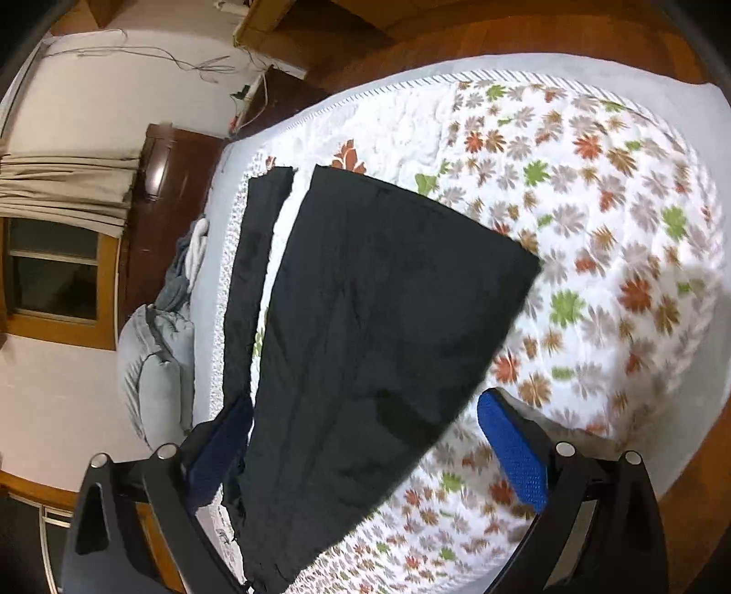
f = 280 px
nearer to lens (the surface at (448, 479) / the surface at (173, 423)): The surface at (448, 479).
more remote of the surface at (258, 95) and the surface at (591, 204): The surface at (258, 95).
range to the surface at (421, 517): 128 millimeters.
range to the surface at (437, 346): 131 millimeters.
